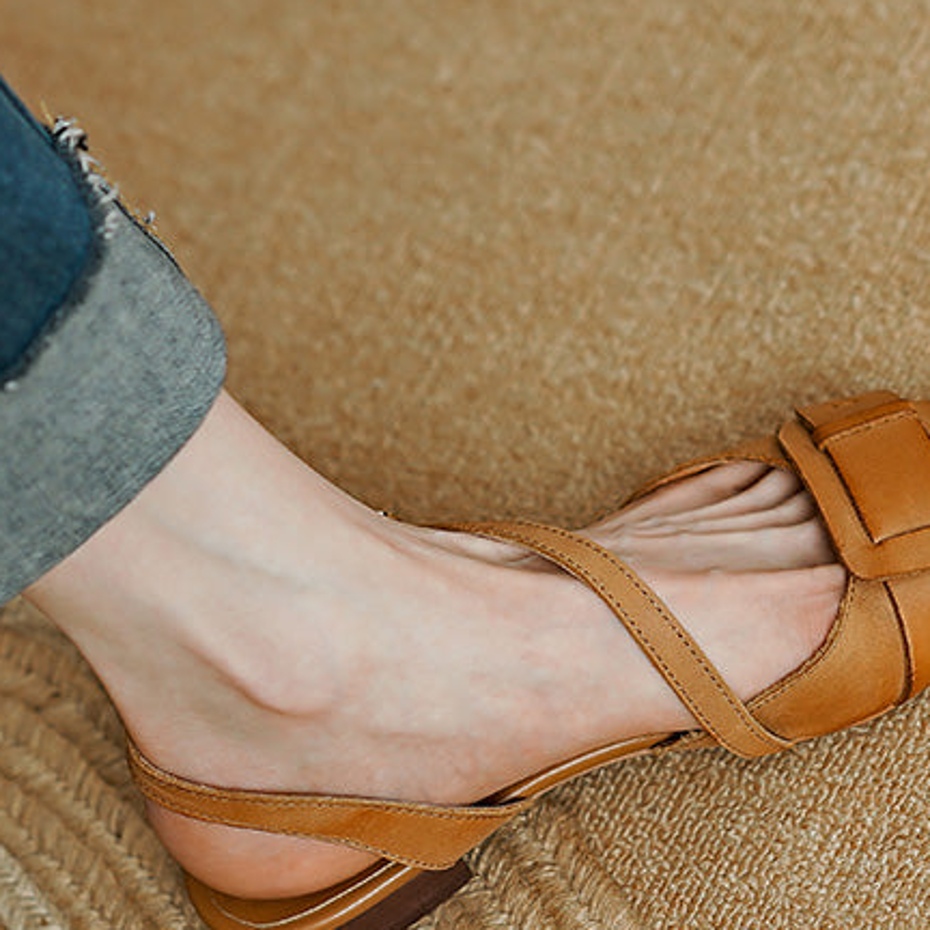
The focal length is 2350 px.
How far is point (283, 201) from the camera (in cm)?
71.5
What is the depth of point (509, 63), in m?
0.723
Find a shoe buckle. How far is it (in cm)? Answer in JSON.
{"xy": [894, 483], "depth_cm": 57.5}
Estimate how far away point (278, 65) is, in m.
0.746
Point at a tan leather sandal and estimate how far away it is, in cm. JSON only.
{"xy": [881, 651], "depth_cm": 56.8}
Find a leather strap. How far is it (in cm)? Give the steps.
Pixel: (644, 631)
Edge pixels: (455, 524), (773, 752)
Span in pixels = √((773 - 455)² + (752 - 524)²) = 391 px
True span ≈ 9.4 cm
Depth = focal length · true span / span in pixels = 2350 · 9.4 / 391 = 56.5 cm
